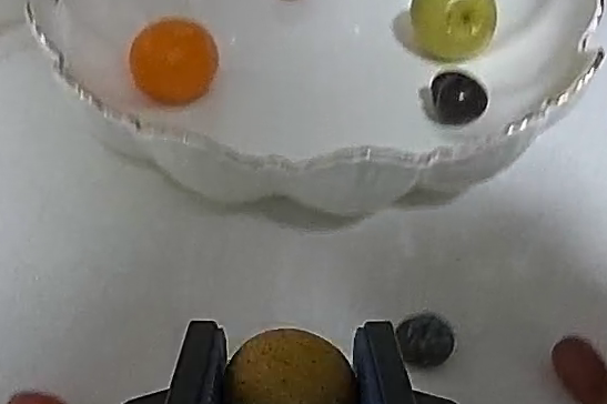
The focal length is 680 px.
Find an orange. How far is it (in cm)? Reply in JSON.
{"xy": [170, 52], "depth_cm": 32.4}
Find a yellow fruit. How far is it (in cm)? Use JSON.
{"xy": [286, 383], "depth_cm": 10.4}
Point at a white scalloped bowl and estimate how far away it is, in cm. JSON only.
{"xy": [311, 112], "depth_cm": 33.9}
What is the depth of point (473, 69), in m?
0.359
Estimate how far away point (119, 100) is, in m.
0.319
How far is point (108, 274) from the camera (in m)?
0.272
